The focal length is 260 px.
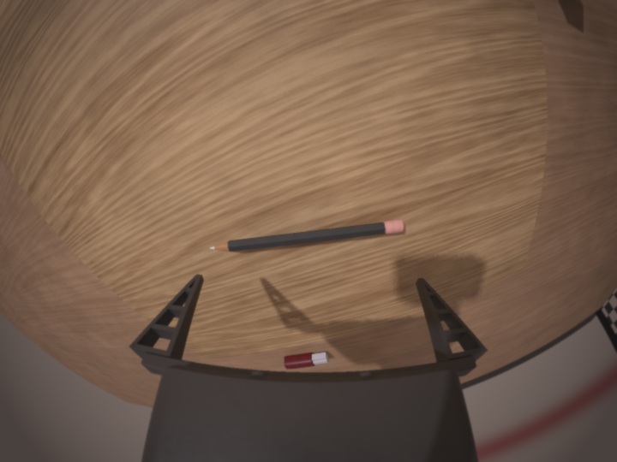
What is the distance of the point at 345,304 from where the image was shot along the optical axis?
195 mm

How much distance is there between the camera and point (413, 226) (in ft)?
0.49

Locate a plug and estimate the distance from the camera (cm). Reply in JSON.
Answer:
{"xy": [304, 360], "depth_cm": 24.2}

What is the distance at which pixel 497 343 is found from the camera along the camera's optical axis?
30.4 centimetres

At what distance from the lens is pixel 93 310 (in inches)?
8.37

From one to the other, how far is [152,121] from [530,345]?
2.204 ft

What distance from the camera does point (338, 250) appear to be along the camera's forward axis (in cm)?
15.9

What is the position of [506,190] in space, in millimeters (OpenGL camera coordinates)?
(131, 27, -132)

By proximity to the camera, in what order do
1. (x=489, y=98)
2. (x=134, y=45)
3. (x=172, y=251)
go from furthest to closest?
(x=172, y=251)
(x=489, y=98)
(x=134, y=45)

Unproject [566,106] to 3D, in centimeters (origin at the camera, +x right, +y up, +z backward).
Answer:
(16.9, 8.2, -9.1)

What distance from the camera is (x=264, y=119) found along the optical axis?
107 millimetres

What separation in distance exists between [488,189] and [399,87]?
8.9 cm

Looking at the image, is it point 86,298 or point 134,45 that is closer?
point 134,45

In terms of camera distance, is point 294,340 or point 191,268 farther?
point 294,340

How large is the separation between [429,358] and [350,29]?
368 millimetres

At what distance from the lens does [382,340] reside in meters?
0.24

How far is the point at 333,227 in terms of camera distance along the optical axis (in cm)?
14.7

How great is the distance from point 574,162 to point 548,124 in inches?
2.22

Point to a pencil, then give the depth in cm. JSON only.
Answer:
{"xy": [312, 236], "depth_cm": 14.3}
